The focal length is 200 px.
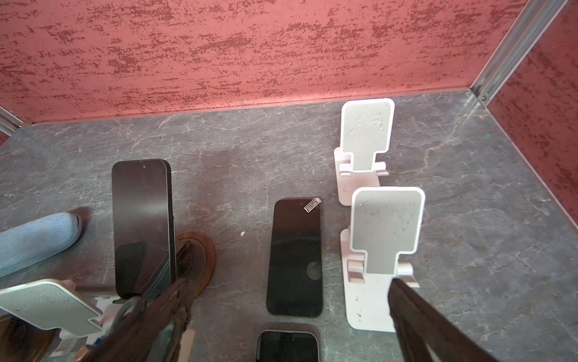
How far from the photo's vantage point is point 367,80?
450 millimetres

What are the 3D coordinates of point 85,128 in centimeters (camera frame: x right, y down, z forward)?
(-49.9, -11.1, 50.7)

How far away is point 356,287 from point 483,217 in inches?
8.14

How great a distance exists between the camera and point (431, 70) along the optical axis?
43.0 cm

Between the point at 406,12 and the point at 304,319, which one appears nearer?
the point at 304,319

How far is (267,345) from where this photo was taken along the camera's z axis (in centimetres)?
23.2

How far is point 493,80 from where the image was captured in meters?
0.416

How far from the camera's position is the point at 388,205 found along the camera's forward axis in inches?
7.69

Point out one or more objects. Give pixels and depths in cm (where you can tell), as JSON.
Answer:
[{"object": "stickered phone", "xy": [295, 257], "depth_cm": 28.1}, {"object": "blue case", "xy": [33, 239]}]

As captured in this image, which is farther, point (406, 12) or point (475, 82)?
point (475, 82)

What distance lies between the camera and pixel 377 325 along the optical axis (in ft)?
0.760

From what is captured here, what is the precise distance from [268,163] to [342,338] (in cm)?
26.6

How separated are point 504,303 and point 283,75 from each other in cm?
47.7

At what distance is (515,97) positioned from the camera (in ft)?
1.298

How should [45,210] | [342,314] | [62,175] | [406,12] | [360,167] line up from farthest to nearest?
[62,175] → [45,210] → [406,12] → [360,167] → [342,314]

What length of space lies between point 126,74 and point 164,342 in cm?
55.2

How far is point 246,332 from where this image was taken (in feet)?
0.813

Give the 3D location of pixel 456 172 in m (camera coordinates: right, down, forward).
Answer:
(0.276, -0.004, 0.328)
